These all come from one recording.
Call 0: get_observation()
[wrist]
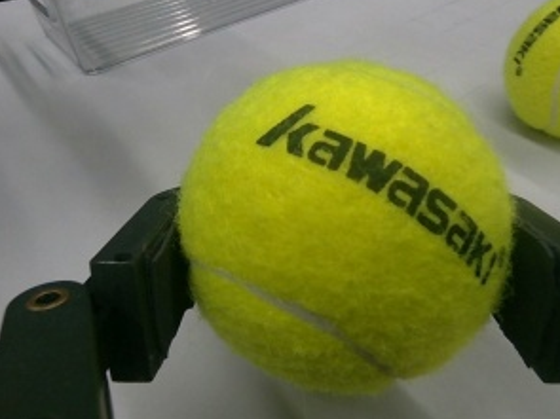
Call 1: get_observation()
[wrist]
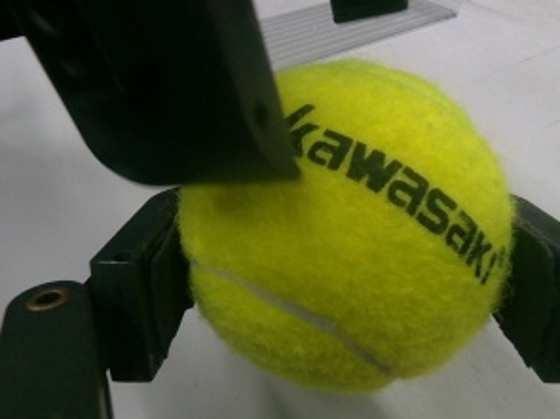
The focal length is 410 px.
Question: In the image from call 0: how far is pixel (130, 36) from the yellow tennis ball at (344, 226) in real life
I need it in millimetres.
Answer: 307 mm.

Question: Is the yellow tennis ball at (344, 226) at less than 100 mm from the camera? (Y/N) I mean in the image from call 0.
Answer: Y.

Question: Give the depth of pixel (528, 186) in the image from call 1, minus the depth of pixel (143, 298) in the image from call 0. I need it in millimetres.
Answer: 122 mm.

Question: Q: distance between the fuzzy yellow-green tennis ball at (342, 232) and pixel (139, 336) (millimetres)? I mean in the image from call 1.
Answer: 37 mm.

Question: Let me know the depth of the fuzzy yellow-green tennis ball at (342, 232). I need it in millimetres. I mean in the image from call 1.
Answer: 49 mm.

